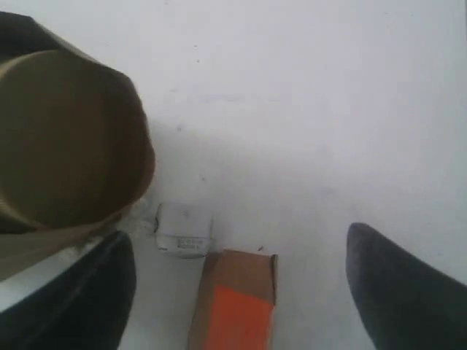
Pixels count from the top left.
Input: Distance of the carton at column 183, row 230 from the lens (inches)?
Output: 12.1 in.
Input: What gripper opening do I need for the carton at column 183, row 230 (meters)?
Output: 0.047 m.
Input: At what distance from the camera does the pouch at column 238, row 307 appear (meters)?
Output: 0.264 m.
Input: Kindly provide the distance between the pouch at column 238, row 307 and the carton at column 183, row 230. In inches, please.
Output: 3.1 in.
